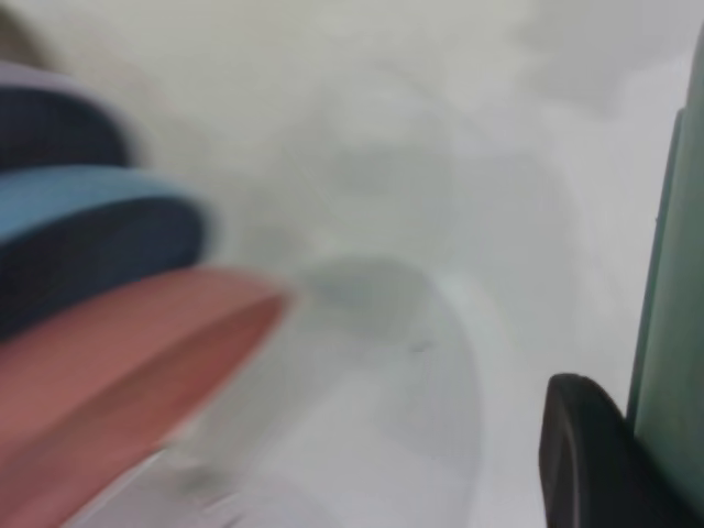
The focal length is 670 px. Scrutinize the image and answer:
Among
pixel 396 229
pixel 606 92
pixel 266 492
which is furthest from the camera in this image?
pixel 606 92

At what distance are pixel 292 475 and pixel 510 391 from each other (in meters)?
0.144

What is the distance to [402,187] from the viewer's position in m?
0.421

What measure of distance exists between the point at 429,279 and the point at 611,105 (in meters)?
0.219

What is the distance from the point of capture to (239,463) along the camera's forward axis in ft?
1.122

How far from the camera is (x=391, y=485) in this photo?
1.203 feet

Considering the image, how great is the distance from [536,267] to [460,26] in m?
0.179

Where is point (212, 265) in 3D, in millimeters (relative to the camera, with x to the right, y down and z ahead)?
(-79, -3, 364)

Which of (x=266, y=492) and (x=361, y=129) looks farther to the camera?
(x=361, y=129)

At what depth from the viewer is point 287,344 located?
36.7 cm

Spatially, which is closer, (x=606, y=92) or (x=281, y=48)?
(x=281, y=48)

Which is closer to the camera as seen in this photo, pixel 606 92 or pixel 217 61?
pixel 217 61

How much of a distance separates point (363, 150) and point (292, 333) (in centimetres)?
12.7

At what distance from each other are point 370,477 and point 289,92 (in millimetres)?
230

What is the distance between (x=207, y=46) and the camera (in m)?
0.397

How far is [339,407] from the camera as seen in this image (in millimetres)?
368

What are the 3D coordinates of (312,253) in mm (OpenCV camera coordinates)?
(-27, -11, 387)

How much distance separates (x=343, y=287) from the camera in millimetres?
388

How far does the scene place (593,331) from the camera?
44.4 centimetres

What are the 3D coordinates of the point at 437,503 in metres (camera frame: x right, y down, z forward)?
(0.043, 0.128, 0.373)

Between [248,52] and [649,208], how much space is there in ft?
0.995

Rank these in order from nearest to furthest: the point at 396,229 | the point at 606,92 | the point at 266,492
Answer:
the point at 266,492
the point at 396,229
the point at 606,92

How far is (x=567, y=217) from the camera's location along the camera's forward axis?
0.464 meters
